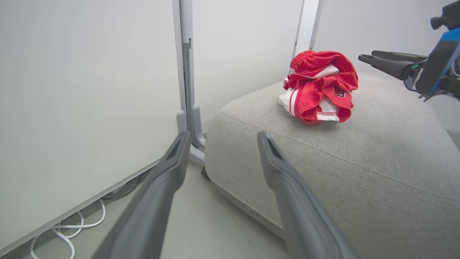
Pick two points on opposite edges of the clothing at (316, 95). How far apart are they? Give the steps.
Physical span ~ 16.5 cm
Edge pixels: (309, 125), (328, 51)
Span in the image = sqrt((328 - 309)**2 + (125 - 51)**2) = 76 px
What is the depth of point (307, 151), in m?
0.339
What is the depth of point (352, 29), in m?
0.992
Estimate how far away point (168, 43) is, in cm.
56.6
